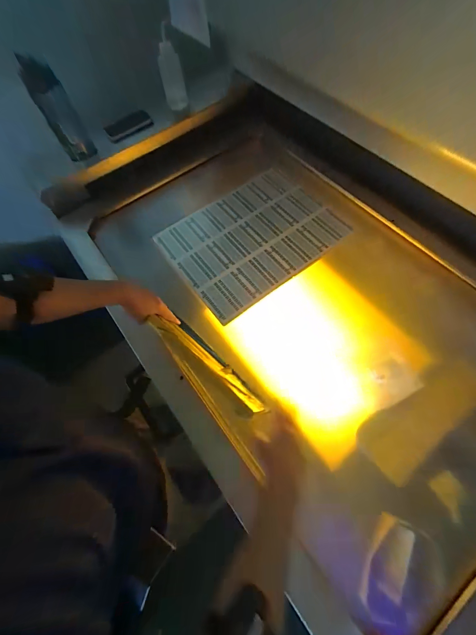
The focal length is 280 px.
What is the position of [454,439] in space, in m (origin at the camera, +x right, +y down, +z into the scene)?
(0.614, 0.344, 0.785)

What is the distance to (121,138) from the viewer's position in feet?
3.080

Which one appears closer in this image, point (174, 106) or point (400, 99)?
point (400, 99)

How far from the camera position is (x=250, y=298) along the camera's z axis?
0.773 meters

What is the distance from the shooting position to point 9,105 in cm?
79.3

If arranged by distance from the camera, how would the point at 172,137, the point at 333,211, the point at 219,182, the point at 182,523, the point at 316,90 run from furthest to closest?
the point at 219,182 → the point at 172,137 → the point at 333,211 → the point at 316,90 → the point at 182,523

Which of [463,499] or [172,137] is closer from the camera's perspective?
[463,499]

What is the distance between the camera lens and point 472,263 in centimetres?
78.9

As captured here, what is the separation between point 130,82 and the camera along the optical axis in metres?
1.013

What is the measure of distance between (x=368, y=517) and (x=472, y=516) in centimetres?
25.6

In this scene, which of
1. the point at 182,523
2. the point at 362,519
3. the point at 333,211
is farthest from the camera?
the point at 333,211

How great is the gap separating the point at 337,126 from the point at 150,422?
1.066m

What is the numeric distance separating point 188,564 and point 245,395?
13.02 inches

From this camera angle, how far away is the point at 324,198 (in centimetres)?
95.7

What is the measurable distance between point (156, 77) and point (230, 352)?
3.246ft

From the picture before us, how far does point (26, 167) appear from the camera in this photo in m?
0.907

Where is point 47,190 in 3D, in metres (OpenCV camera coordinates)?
(-0.638, -0.426, 0.927)

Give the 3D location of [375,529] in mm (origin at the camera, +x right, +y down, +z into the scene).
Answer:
(327, 505, 660)

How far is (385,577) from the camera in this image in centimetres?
61.4

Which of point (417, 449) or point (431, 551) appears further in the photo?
point (417, 449)

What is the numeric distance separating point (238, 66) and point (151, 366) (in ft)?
3.621

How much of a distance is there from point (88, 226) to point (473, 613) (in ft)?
4.491

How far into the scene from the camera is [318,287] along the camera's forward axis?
3.084 ft
